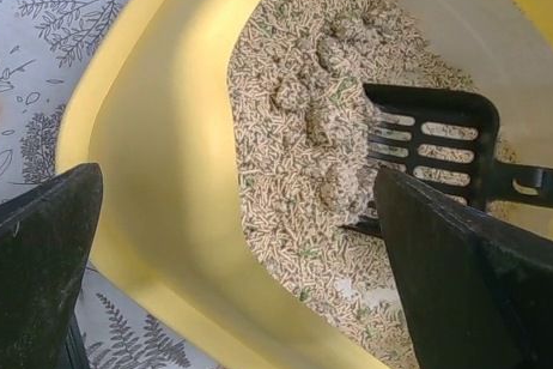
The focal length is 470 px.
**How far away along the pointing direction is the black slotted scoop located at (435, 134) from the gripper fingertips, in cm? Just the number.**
10.9

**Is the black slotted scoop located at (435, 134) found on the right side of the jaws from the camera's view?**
yes

